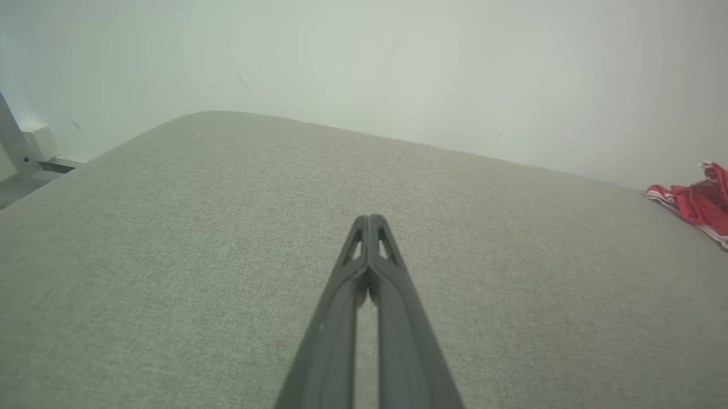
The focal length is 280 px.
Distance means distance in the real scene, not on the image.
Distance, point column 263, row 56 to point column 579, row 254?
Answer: around 65.0 centimeters
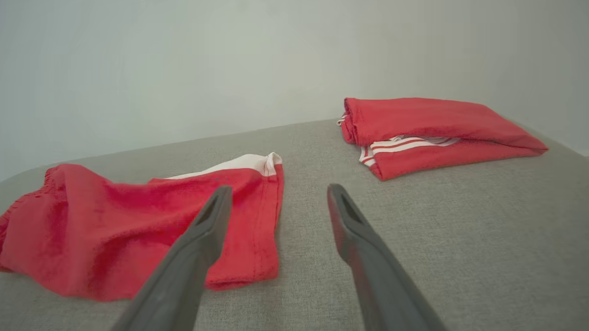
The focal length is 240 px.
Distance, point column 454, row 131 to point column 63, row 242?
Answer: around 43.0 centimeters
